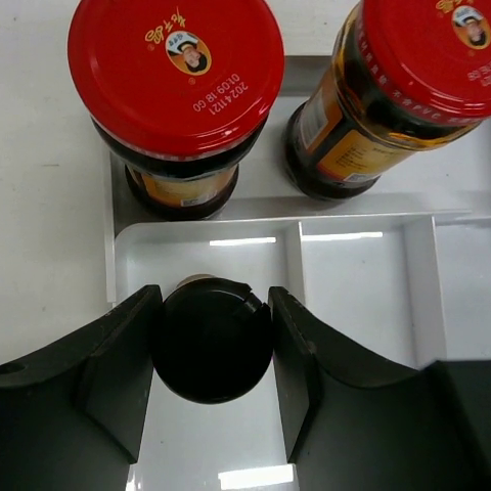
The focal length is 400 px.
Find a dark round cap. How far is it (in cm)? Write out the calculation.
Location: (212, 337)
Endpoints: (211, 278), (211, 402)
Size in the image = 402 - 278 = 124 px
True size ≈ 3.9 cm
Depth = focal length × true size / size in the image = 400 × 3.9 / 124 = 12.6 cm
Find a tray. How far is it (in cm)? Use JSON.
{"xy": [429, 266], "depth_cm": 23.9}
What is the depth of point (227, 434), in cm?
23.9
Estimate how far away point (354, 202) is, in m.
0.262
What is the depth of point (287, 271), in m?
0.251
